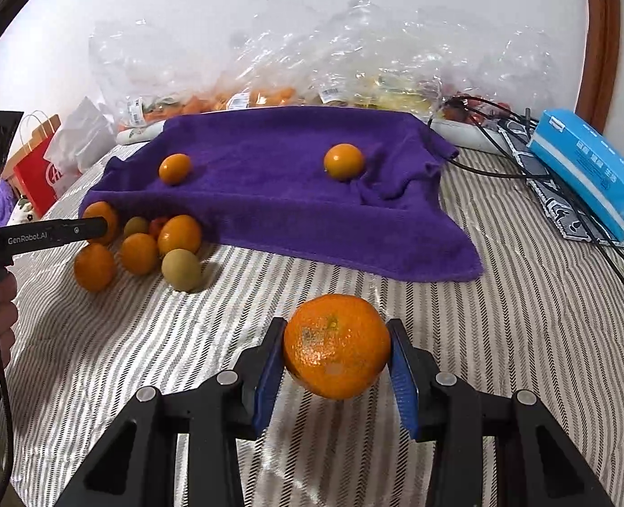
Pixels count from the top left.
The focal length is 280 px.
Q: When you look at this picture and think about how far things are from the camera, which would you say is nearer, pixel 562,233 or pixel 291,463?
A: pixel 291,463
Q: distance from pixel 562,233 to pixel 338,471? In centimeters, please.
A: 25.1
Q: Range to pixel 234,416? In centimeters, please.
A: 6.4
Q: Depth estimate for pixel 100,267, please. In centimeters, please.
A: 17.5
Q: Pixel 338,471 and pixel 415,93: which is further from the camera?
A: pixel 415,93
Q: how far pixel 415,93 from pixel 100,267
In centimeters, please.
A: 37.9
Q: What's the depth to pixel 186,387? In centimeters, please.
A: 13.0
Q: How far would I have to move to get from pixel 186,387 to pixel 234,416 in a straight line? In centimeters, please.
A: 8.7
